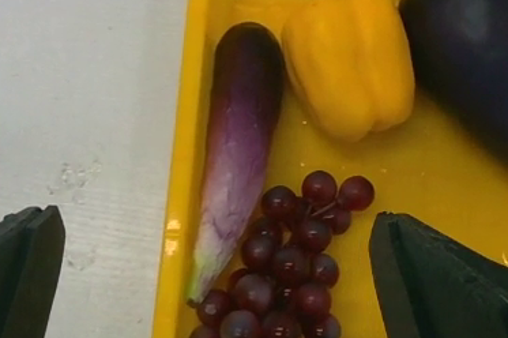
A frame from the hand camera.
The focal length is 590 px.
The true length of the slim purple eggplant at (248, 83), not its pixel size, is 143 mm.
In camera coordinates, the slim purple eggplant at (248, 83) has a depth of 336 mm.
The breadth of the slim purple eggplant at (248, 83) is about 33 mm.
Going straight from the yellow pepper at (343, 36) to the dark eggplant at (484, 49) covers 76 mm.
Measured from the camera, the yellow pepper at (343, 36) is 318 mm away.
